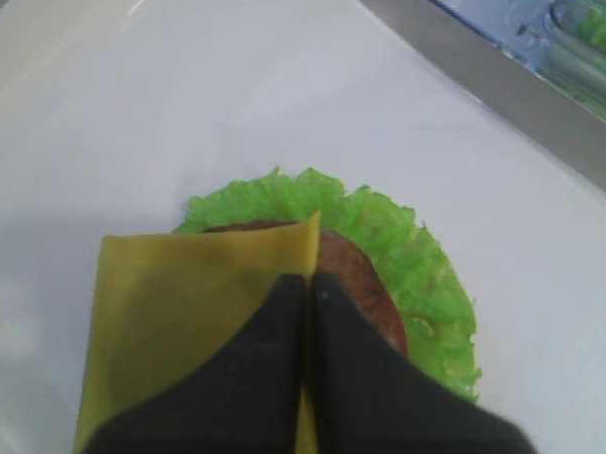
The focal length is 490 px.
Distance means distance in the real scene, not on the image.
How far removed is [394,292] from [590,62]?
9.8 cm

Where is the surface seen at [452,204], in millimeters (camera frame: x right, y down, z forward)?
(58, -9, 190)

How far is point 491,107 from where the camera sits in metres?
0.195

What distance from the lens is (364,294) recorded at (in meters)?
0.146

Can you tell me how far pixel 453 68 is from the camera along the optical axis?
19.7 centimetres

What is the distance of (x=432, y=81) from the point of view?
202 mm

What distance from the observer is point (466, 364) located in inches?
6.16

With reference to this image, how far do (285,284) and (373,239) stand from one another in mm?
65

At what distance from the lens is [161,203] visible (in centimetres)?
20.9

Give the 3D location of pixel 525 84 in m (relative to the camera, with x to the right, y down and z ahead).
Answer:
(0.082, -0.052, 0.177)

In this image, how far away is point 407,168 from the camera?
19.6cm

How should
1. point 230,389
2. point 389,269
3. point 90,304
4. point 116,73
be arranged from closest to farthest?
point 230,389 → point 389,269 → point 90,304 → point 116,73

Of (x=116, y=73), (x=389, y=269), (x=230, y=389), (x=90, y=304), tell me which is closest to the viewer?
(x=230, y=389)

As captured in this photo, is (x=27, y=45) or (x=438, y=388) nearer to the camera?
(x=438, y=388)

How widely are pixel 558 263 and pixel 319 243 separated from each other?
0.306 feet

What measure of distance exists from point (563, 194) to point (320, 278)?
0.120 meters

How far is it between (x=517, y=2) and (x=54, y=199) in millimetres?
198

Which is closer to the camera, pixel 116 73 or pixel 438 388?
pixel 438 388

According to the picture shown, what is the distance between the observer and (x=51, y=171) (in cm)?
22.1

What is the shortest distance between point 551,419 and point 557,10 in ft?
0.439

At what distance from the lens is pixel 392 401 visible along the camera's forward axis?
0.210 ft

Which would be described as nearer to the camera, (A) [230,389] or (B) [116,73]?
(A) [230,389]

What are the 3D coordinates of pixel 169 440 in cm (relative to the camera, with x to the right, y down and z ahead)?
(-1.4, 2.2, 5.2)
